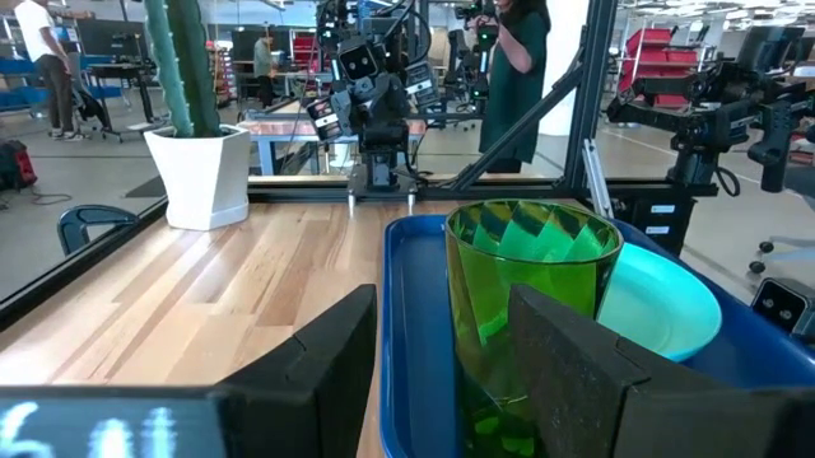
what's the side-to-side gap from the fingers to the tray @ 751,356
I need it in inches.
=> 11.4 inches to the right
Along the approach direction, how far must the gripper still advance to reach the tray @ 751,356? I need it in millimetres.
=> roughly 203 millimetres
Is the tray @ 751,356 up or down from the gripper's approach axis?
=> down
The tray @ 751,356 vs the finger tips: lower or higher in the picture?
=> lower
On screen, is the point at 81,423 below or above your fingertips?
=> below
